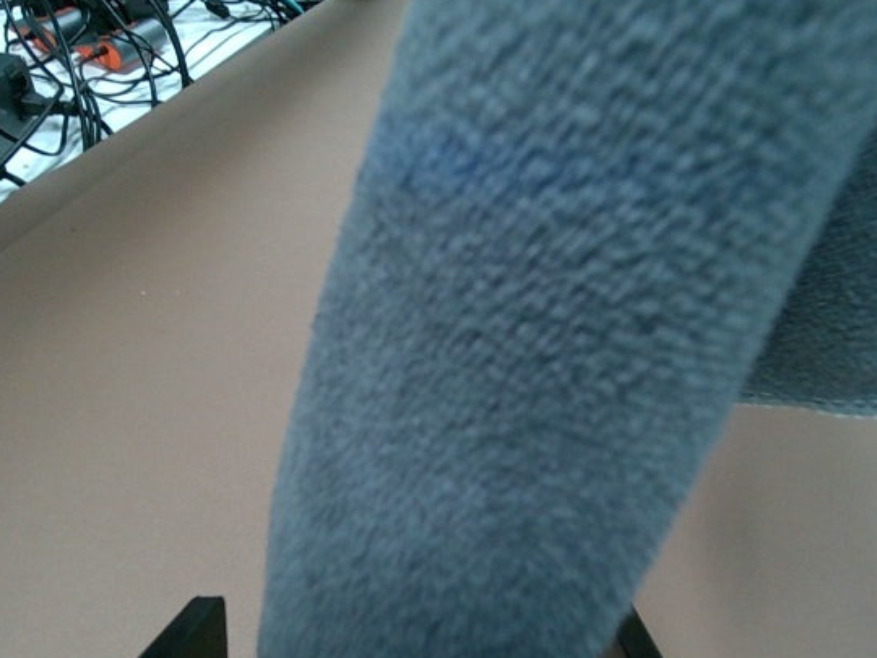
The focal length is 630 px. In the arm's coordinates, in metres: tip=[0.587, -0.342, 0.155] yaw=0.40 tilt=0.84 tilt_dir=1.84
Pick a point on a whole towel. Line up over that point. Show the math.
Whole towel: at (656, 203)
Going straight down, the gripper lands at: (415, 612)
Offset right in the image ≈ 0.023 m
Offset up in the image ≈ 0.011 m
Image right, in the arm's axes = (cos(yaw), sin(yaw)) = (cos(0.40), sin(0.40)) = (0.921, 0.389)
Image up, in the arm's axes = (-sin(yaw), cos(yaw)) = (-0.389, 0.921)
Move = offset right · image right + offset up · image up = 0.023 · (0.921, 0.389) + 0.011 · (-0.389, 0.921) = (0.017, 0.019) m
Target = tip + move = (0.587, -0.342) + (0.017, 0.019) = (0.604, -0.323) m
Distance to move = √(0.017² + 0.019²) = 0.025 m
Lined up before moving (within 0.02 m)? 0.025 ≥ 0.02, so no
